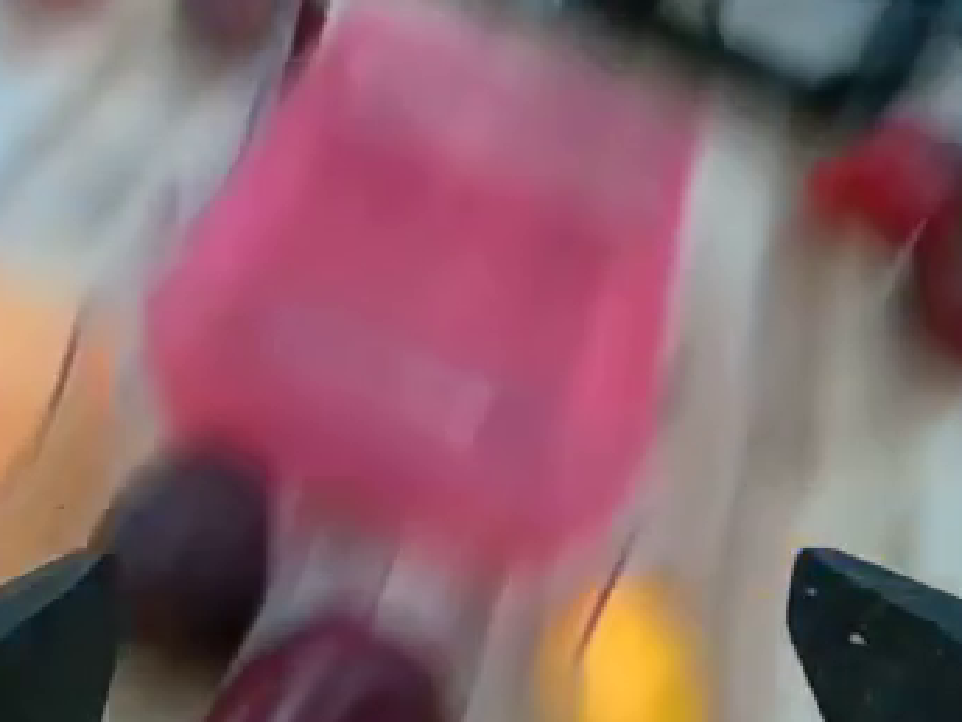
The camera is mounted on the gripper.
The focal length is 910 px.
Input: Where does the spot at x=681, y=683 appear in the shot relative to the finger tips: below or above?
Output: below
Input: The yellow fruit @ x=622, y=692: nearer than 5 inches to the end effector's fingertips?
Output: no
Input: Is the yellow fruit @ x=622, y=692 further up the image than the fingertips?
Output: no
